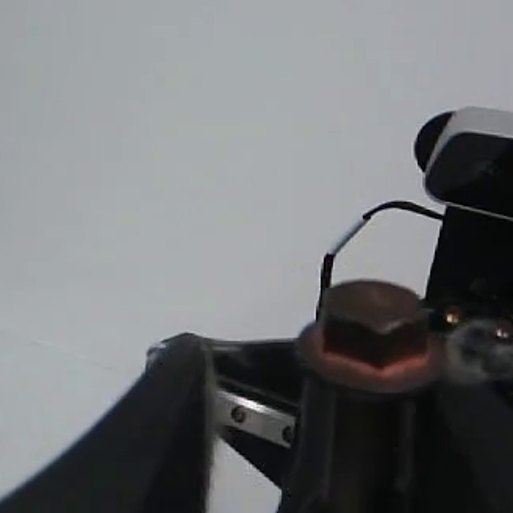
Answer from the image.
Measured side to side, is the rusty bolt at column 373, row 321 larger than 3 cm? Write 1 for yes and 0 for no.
0
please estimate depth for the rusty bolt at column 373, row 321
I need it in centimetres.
Around 9.7 cm
